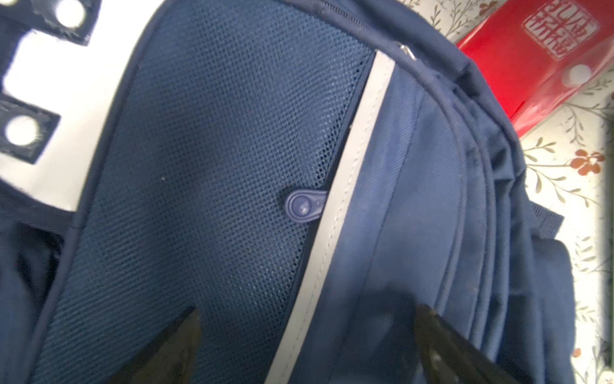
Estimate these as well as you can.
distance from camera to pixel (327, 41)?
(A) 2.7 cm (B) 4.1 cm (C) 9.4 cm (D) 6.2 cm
(C) 9.4 cm
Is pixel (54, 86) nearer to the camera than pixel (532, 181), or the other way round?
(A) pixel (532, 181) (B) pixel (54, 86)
(B) pixel (54, 86)
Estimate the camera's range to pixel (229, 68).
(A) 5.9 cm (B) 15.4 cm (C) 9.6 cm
(C) 9.6 cm
